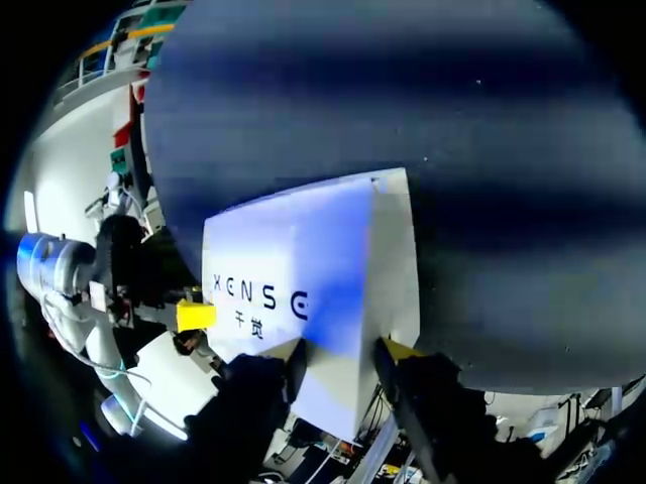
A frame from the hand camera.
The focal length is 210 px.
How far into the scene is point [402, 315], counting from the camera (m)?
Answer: 0.117m
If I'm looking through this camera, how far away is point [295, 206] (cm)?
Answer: 10.9cm
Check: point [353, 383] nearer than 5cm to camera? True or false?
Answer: false
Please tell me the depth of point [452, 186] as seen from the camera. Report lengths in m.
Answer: 0.105m
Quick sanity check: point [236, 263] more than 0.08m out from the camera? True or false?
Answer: true
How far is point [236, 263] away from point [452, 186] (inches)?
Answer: 6.4in
